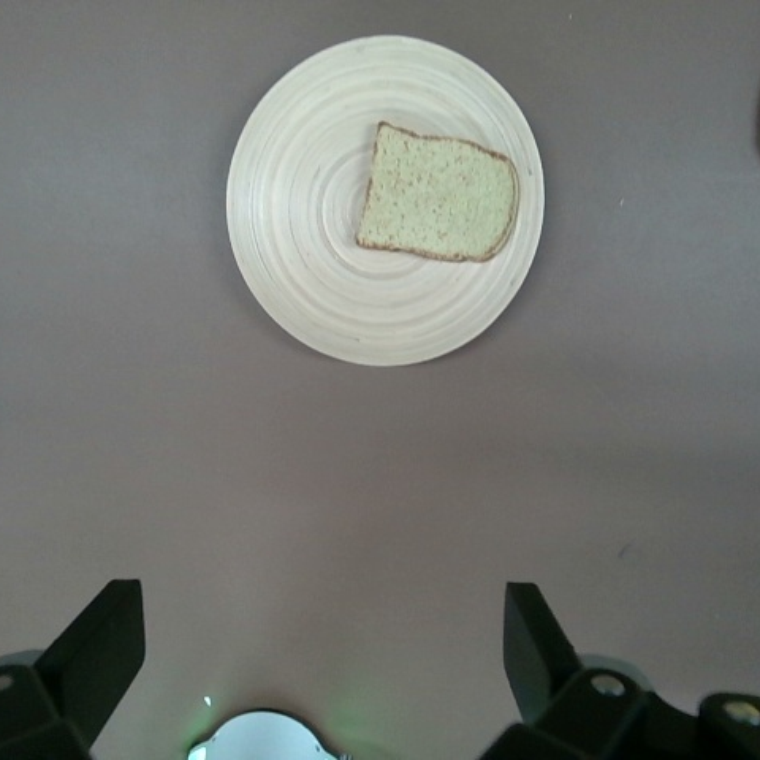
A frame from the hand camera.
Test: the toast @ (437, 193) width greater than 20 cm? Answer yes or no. No.
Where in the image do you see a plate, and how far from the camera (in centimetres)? (312, 220), 61.2 cm
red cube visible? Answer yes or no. No.
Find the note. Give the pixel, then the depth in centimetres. I'd need a view that shows the note, and this one doesn't.
